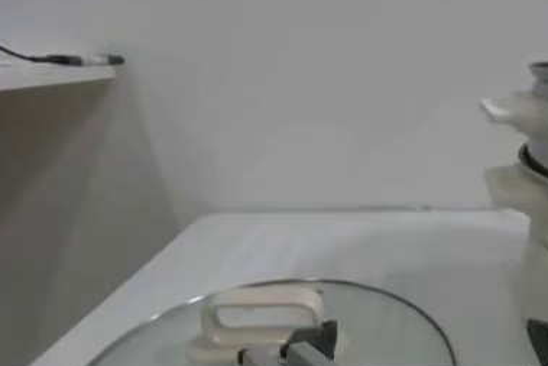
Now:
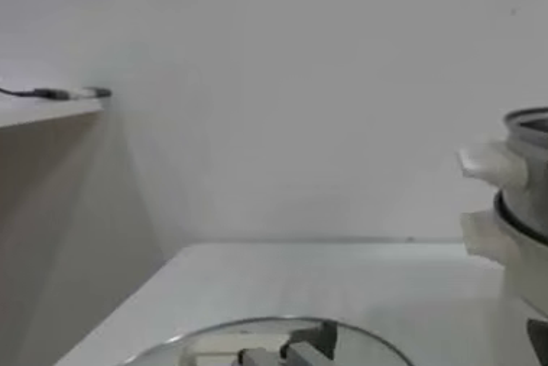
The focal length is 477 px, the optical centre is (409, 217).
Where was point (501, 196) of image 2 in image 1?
[526, 149]
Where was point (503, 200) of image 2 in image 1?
[529, 152]
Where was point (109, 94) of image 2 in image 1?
[121, 62]
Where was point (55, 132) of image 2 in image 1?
[69, 101]
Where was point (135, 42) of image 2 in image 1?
[146, 7]
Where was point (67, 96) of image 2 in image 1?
[80, 62]
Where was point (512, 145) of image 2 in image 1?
[539, 92]
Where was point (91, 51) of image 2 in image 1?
[103, 17]
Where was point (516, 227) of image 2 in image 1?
[544, 174]
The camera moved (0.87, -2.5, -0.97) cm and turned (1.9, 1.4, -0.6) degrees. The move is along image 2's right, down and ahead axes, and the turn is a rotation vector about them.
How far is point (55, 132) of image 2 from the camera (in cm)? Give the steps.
In image 1: (69, 101)
Lens distortion: small
With the camera's turn undone = (69, 101) rotated by (-1.9, -1.4, 0.6) degrees = (55, 112)
Shift in y = 112 - 132 = -20 px
Pixels from centre = 112 - 217 = -105 px
Depth = (focal length × move down - pixels from centre × move ahead) / shift = (477 × (-2.5) - (-105) × (-0.97)) / (-20) = (-1192.5 - 101.85) / (-20) = -1294.35 / (-20) = 64.7 cm
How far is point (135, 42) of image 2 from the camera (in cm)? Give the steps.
In image 1: (146, 7)
Lens distortion: small
With the camera's turn undone = (146, 7) rotated by (-1.9, -1.4, 0.6) degrees = (137, 20)
Shift in y = 20 - 42 = -22 px
Pixels from centre = 20 - 217 = -197 px
Depth = (focal length × move down - pixels from centre × move ahead) / shift = (477 × (-2.5) - (-197) × (-0.97)) / (-22) = (-1192.5 - 191.09) / (-22) = -1383.59 / (-22) = 62.9 cm
